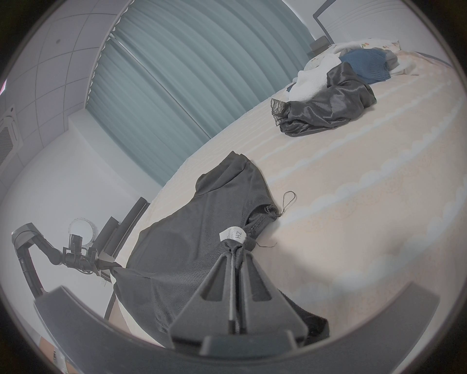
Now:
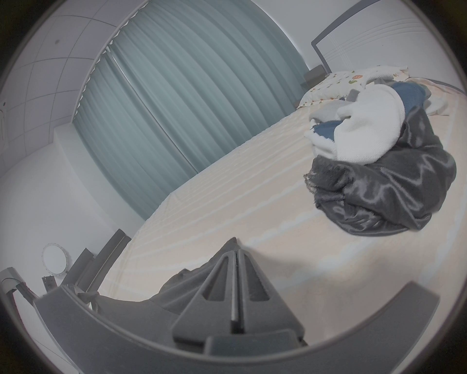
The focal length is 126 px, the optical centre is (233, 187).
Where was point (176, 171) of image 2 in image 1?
[191, 139]
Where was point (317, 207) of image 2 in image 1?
[281, 130]
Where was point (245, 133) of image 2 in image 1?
[253, 99]
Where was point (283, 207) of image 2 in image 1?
[265, 136]
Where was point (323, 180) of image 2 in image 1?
[278, 112]
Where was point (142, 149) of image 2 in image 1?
[159, 122]
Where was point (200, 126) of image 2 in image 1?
[212, 96]
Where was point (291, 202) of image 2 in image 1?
[270, 133]
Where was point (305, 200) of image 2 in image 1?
[277, 130]
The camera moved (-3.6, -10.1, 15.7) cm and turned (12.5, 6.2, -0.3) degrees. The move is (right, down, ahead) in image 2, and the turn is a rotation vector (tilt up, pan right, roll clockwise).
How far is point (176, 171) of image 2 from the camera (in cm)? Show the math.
Match in image 1: (191, 139)
Lens distortion: small
Corrected for the turn = (191, 139) rotated by (-12.5, -6.2, 0.3) degrees = (178, 167)
Shift in y = 167 - 171 = -4 px, too small to triangulate
Estimated depth ≈ 151.7 cm
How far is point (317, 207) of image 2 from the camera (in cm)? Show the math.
Match in image 1: (281, 130)
Lens distortion: too large to triangulate
Estimated depth ≈ 16.0 cm
